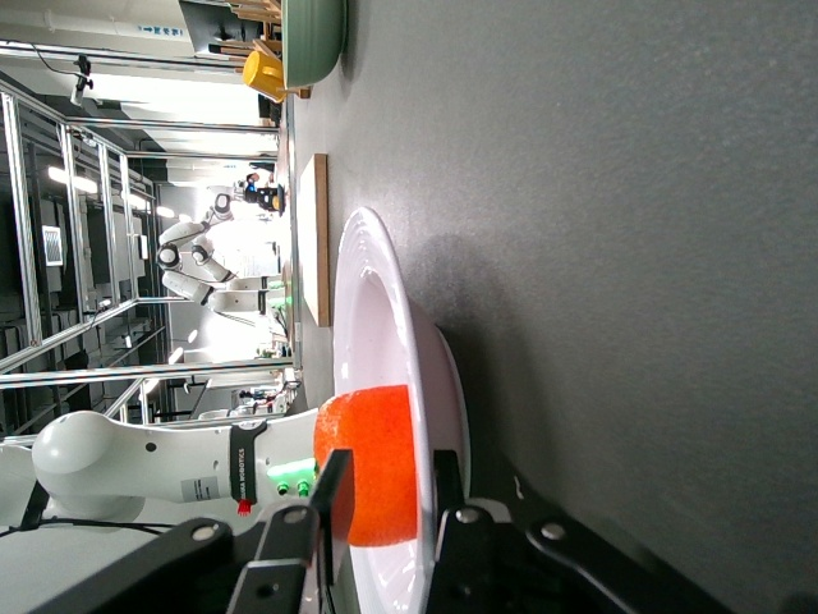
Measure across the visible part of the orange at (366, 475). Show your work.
Real span: about 6.2 cm
Endpoints: (357, 390), (375, 546)
Span in pixels = sqrt((375 - 357)^2 + (546 - 390)^2) = 157 px
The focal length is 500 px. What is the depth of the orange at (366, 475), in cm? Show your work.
Depth = focal length * real span / span in pixels = 500 * 6.2 / 157 = 19.7 cm
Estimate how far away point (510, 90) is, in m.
0.160
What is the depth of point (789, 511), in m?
0.077
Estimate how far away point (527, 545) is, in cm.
11.0
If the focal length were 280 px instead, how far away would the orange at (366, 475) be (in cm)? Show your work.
Depth = focal length * real span / span in pixels = 280 * 6.2 / 157 = 11.1 cm
